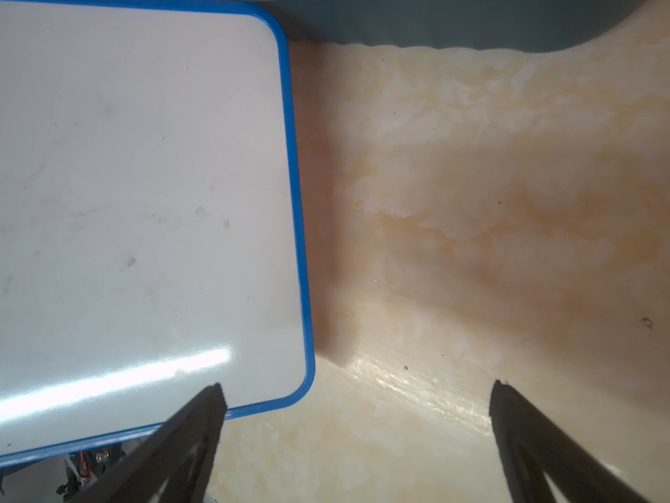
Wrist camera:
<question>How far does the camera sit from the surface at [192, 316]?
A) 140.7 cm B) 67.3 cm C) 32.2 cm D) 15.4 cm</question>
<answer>D)</answer>
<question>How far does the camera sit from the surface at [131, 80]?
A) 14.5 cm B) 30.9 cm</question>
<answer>A)</answer>
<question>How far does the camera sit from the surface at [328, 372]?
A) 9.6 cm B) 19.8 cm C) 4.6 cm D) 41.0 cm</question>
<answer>B)</answer>
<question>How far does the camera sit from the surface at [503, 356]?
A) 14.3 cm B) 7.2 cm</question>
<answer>A)</answer>
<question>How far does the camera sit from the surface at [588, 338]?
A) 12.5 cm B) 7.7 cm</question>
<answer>A)</answer>
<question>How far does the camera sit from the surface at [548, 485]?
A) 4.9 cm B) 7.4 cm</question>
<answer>B)</answer>
